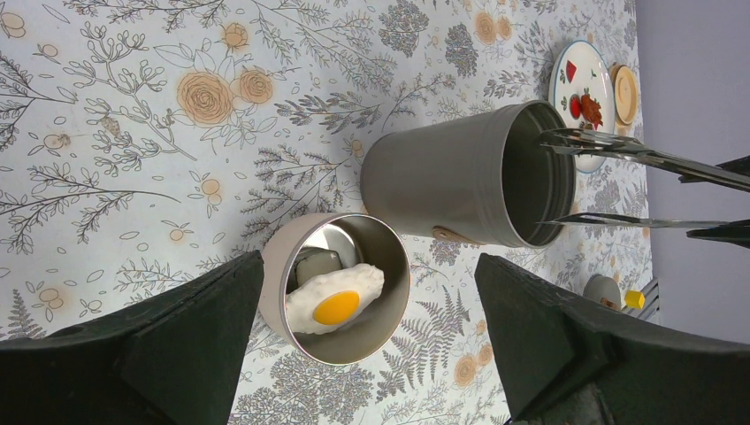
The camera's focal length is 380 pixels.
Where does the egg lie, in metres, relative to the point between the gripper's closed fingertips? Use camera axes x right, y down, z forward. (-0.030, 0.042, 0.142)
